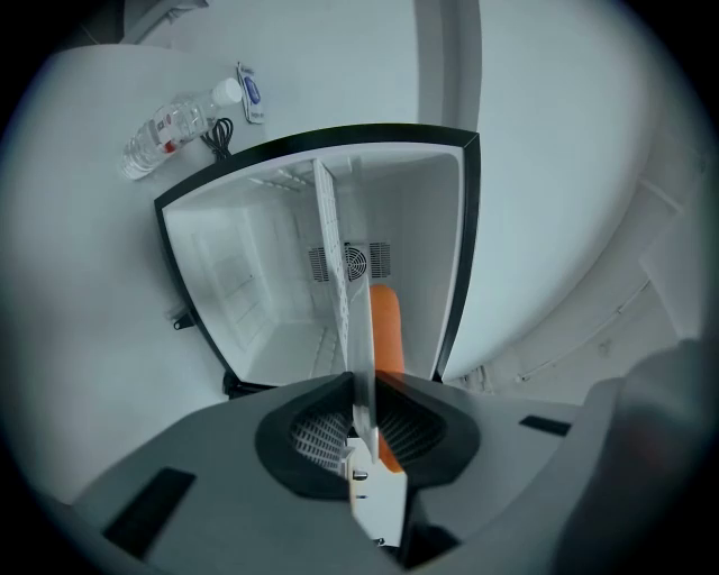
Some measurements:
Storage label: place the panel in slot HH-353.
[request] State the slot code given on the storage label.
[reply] HH-353
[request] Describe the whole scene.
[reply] A gripper with dark, ridged fingers reaches toward an open white container with a dark rim, with a thin white panel and an orange object between or near its fingers. The container has a vented grille at the back and sits on a white surface. A clear plastic bottle, a black cable and a small blue-and-white item lie beside it.
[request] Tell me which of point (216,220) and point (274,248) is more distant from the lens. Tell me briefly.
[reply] I'd go with point (274,248).
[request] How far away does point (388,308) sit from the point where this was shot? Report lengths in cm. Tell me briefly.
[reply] 14.7 cm from the camera.
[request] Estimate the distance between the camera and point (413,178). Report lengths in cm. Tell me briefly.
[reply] Close to 24.1 cm.
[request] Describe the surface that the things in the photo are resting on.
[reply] They are on a smooth, plain white surface.
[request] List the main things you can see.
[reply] Open white container with dark rim, white shelf or divider, orange object, plastic bottle, black cable, small blue-and-white item, gripper
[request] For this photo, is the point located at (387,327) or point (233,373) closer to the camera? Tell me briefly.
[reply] The point located at (387,327), by the look of it.
